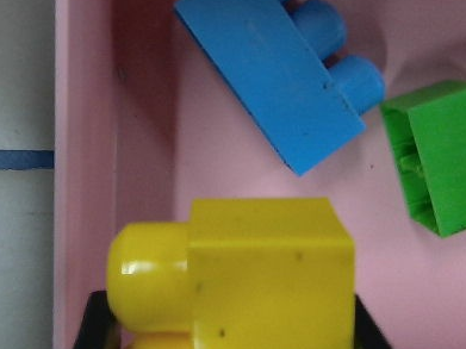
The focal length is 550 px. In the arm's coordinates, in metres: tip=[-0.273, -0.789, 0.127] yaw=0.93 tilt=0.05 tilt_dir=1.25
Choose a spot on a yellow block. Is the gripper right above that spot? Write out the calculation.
Yellow block: at (262, 294)
Going straight down, the gripper lands at: (230, 315)
Gap right in the image ≈ 0.002 m
Gap up in the image ≈ 0.022 m
Image right, in the arm's axes = (cos(yaw), sin(yaw)) = (cos(0.93), sin(0.93)) = (0.598, 0.802)
Image up, in the arm's axes = (-sin(yaw), cos(yaw)) = (-0.802, 0.598)
Move = gap right * image right + gap up * image up = 0.002 * (0.598, 0.802) + 0.022 * (-0.802, 0.598) = (-0.016, 0.015) m
New position = tip + move = (-0.273, -0.789) + (-0.016, 0.015) = (-0.289, -0.774) m
Distance to move = sqrt((-0.016)^2 + 0.015^2) = 0.022 m
Lined up (within 0.02 m)? 0.022 >= 0.02, so no
